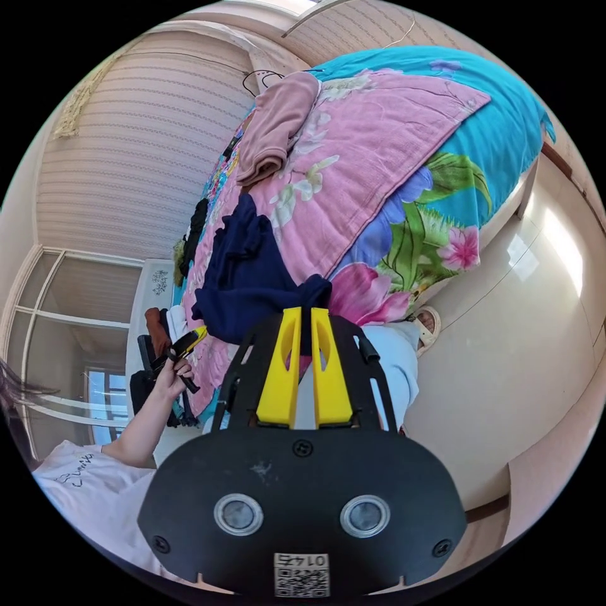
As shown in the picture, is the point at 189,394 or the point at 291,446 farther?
the point at 189,394

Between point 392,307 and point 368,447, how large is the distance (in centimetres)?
20.5

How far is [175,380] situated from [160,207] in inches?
78.89

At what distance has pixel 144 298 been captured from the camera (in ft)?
4.600

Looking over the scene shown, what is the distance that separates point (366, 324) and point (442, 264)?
0.408 ft

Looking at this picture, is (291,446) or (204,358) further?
(204,358)

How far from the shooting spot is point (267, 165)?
11.43 inches

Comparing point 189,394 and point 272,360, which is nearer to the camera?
point 272,360

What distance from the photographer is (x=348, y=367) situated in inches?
3.02

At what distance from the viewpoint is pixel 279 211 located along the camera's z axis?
279 mm

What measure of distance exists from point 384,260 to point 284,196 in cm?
21.0

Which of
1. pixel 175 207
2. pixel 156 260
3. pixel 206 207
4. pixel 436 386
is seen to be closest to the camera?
pixel 436 386

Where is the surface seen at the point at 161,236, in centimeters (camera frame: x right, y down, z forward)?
(-167.5, -85.7, 156.3)

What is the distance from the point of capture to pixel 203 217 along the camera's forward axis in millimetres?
929

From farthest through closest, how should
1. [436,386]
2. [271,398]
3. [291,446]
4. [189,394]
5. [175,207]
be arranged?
[175,207]
[189,394]
[436,386]
[271,398]
[291,446]

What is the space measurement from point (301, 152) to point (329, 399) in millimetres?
369

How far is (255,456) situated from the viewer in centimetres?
4.1

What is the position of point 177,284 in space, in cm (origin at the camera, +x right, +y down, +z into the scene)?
(-114.1, -22.8, 133.8)

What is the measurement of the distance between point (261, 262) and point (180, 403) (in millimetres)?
1011

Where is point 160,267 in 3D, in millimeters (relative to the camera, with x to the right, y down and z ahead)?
(-1744, -507, 1694)

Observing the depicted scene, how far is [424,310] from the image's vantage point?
20.58 inches

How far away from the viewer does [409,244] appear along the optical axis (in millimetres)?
162

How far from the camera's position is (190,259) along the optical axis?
105.3cm
